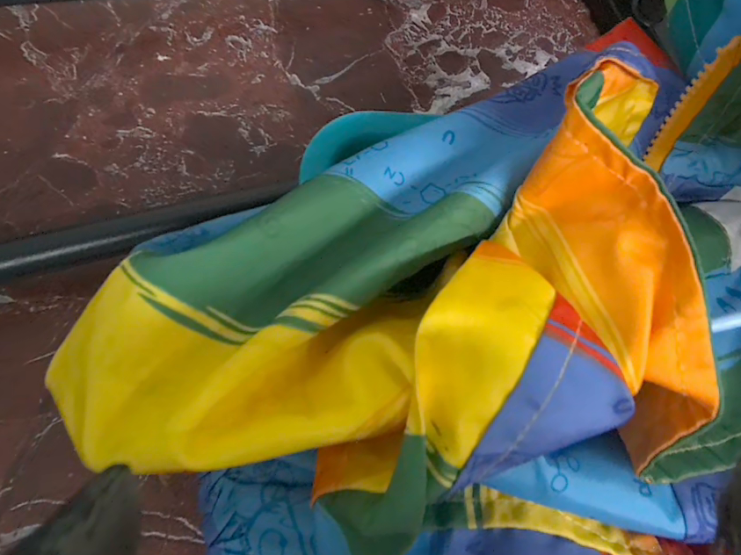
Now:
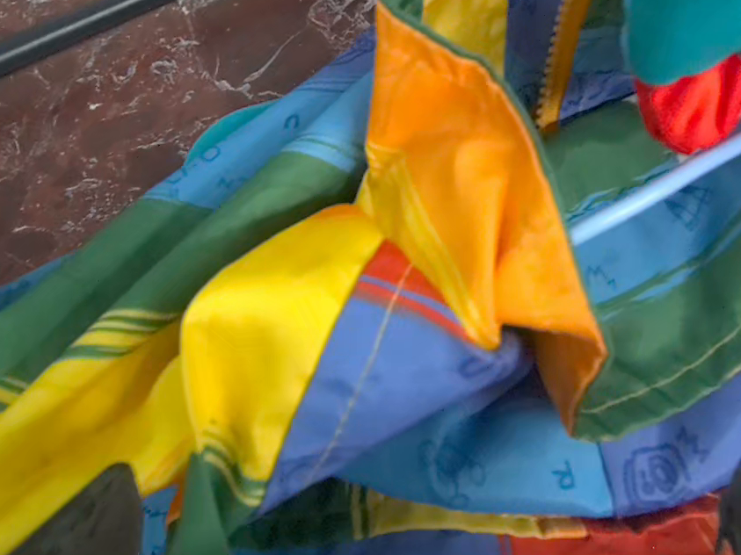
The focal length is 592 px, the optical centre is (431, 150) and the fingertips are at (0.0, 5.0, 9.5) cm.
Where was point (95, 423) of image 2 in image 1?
[292, 379]
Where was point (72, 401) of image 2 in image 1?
[281, 358]
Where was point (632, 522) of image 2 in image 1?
out of view
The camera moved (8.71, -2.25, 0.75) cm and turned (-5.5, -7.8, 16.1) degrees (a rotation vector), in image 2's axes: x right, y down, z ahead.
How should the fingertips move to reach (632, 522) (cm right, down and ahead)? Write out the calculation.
Match in image 1: out of view, so can't triangulate
Depth by eye ≈ 14.9 cm
Right of the camera ≈ 5.1 cm
Down from the camera ≈ 8.8 cm
Offset = (right, down, depth) - fingertips = (5.1, 8.8, 14.9) - (0.0, 5.0, 9.5) = (5.1, 3.8, 5.4) cm
Would the fingertips close on that exact spot? no
